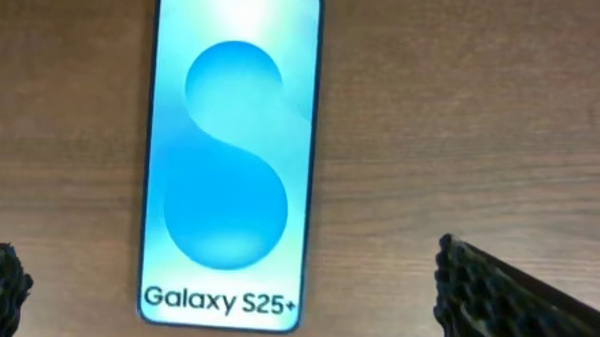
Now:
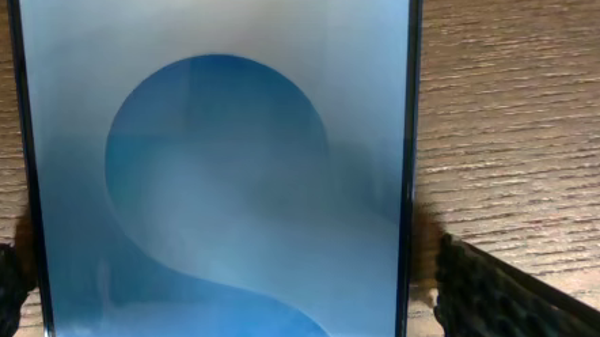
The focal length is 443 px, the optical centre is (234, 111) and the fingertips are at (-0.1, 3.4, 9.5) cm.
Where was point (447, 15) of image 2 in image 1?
[335, 38]
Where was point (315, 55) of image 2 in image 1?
[278, 45]
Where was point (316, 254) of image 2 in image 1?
[272, 131]
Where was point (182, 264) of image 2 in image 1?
[212, 131]
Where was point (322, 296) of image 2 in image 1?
[272, 151]
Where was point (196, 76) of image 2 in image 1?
[229, 49]
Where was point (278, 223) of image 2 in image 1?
[257, 115]
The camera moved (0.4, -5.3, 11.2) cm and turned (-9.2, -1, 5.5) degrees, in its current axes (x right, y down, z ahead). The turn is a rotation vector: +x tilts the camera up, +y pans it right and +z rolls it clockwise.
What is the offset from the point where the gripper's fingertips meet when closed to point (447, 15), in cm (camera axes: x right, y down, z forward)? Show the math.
Match in image 1: (335, 38)
Lens distortion: small
Corrected for the turn = (335, 38) rotated by (9.2, 1, -5.5) degrees = (336, -48)
Shift in x = 336 - 447 = -111 px
Pixels from centre = 336 - 234 = 102 px
Depth = (focal length · move right - pixels from centre · move ahead) / shift = (443 · 0.4 - 102 · 11.2) / (-111) = (177.2 - 1142.4) / (-111) = -965.2 / (-111) = 8.7 cm
Right of the camera = (x - centre x) · depth / focal length = (447 - 234) · 8.7 / 443 = 4.2 cm
Down from the camera = (y - centre y) · depth / focal length = (15 - 111) · 8.7 / 443 = -1.9 cm
Offset = (right, down, depth) - fingertips = (4.2, -1.9, 8.7) - (-0.1, 3.4, 9.5) = (4.3, -5.3, -0.8) cm
If I closed now, would that point be between the fingertips? no
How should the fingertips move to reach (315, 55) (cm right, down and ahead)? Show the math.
Match in image 1: (278, 45)
Lens distortion: small
Corrected for the turn = (278, 45) rotated by (9.2, 1, -5.5) degrees = (277, -35)
Shift in y = -35 - 55 = -90 px
Pixels from centre = -35 - 111 = -146 px
Depth = (focal length · move down - pixels from centre · move ahead) / shift = (443 · (-5.3) - (-146) · 11.2) / (-90) = (-2347.9 - (-1635.2)) / (-90) = -712.7 / (-90) = 7.9 cm
Right of the camera = (x - centre x) · depth / focal length = (315 - 234) · 7.9 / 443 = 1.4 cm
Down from the camera = (y - centre y) · depth / focal length = (55 - 111) · 7.9 / 443 = -1.0 cm
Offset = (right, down, depth) - fingertips = (1.4, -1.0, 7.9) - (-0.1, 3.4, 9.5) = (1.5, -4.4, -1.6) cm
If I closed now, would that point be between the fingertips? no
